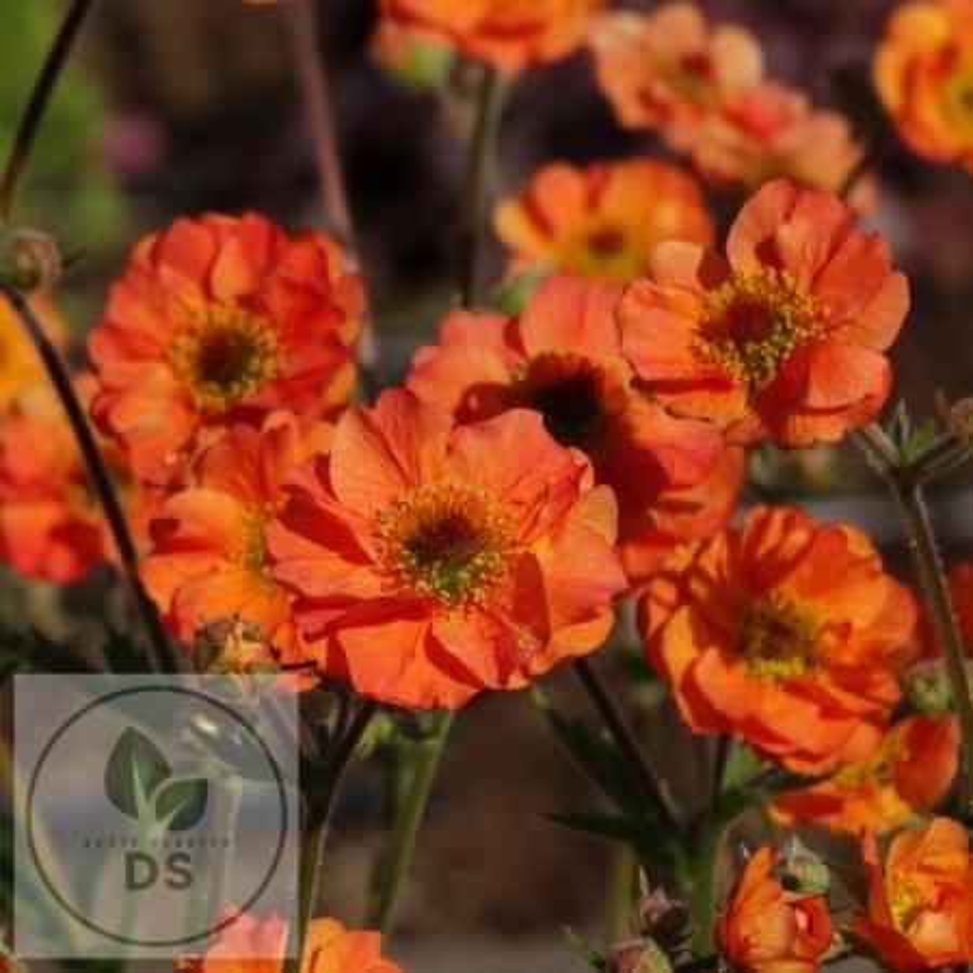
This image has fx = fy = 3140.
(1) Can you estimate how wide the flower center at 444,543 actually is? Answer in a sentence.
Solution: Measured across, the flower center at 444,543 comes to 0.016 m.
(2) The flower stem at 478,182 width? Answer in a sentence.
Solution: The true width of the flower stem at 478,182 is 0.003 m.
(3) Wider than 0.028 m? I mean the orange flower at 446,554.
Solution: Yes.
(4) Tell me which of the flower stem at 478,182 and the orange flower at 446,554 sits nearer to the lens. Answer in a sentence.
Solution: Out of the flower stem at 478,182 and the orange flower at 446,554, closest to the camera is the orange flower.
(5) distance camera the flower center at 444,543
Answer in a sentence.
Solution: The scene depth at the flower center at 444,543 is 0.344 m.
